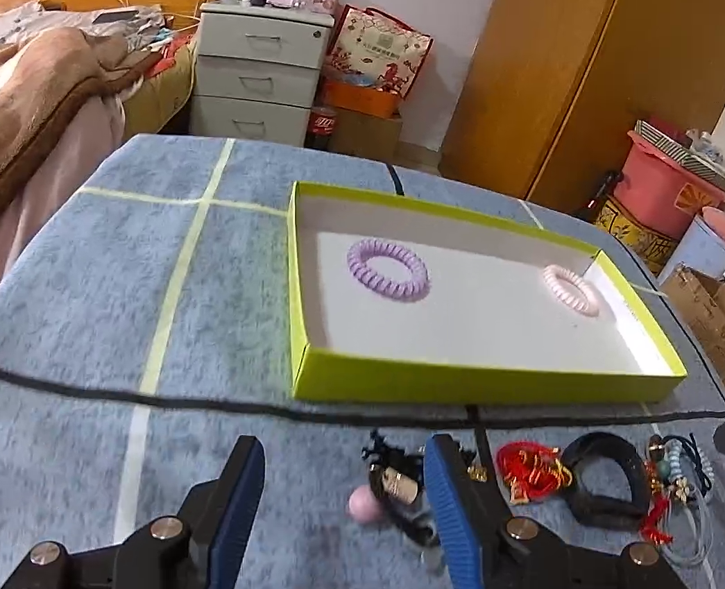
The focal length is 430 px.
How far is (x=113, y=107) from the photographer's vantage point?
2.322ft

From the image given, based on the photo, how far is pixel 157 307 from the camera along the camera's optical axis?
0.199 m

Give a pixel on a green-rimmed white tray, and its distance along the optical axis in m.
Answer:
(474,383), 0.192 m

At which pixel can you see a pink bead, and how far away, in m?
(365, 505), 0.145 m

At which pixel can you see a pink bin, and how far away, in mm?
(675, 185), 867 mm

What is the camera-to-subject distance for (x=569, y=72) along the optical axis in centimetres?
92.7

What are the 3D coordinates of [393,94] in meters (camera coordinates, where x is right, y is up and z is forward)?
(0.121, 0.763, 1.494)

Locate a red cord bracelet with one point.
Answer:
[529,470]

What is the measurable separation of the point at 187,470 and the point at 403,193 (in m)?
0.297

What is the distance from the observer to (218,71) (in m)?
1.121

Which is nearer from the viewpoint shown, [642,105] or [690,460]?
[690,460]

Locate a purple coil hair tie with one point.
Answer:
(388, 270)

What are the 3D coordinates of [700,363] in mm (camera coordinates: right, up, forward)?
(340, -58, 325)

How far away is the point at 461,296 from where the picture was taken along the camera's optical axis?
0.277 m

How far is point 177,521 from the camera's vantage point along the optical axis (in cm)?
7.0

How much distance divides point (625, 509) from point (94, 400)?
254 mm

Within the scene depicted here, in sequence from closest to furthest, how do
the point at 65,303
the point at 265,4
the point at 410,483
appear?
the point at 410,483, the point at 65,303, the point at 265,4

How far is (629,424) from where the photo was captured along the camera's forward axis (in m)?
0.232

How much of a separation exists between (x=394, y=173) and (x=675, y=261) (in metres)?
0.955

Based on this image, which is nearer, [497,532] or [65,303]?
[497,532]

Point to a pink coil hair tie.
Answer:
(572,291)

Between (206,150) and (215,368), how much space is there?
0.243 m

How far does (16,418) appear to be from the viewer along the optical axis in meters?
0.127
